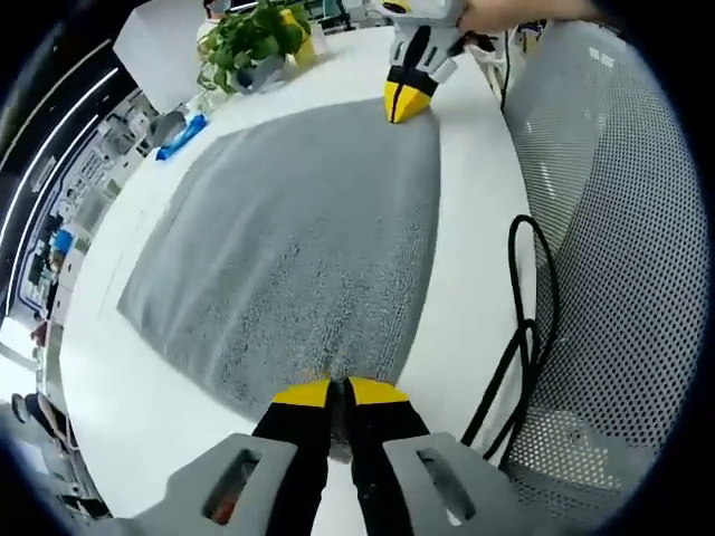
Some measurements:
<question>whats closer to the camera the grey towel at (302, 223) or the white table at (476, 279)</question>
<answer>the white table</answer>
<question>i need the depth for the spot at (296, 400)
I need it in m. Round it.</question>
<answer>approximately 0.08 meters</answer>
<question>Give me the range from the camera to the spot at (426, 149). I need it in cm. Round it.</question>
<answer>approximately 19 centimeters</answer>
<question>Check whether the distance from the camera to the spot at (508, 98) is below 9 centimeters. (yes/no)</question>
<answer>no</answer>
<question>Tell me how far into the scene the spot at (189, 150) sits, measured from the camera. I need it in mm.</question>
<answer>approximately 395 millimeters</answer>
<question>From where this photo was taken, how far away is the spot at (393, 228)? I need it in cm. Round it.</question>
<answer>approximately 16 centimeters</answer>
